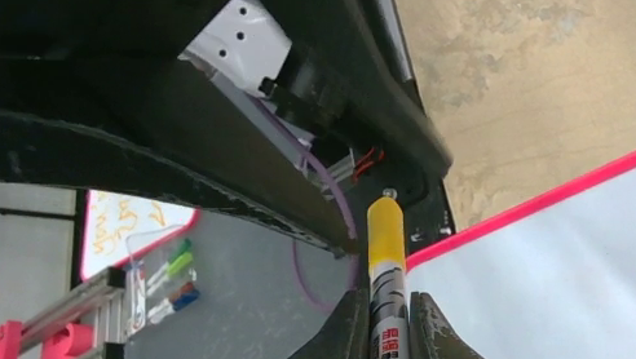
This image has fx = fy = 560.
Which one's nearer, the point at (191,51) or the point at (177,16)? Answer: the point at (177,16)
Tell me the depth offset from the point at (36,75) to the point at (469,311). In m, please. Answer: 0.132 meters
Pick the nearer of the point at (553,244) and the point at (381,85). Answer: the point at (381,85)
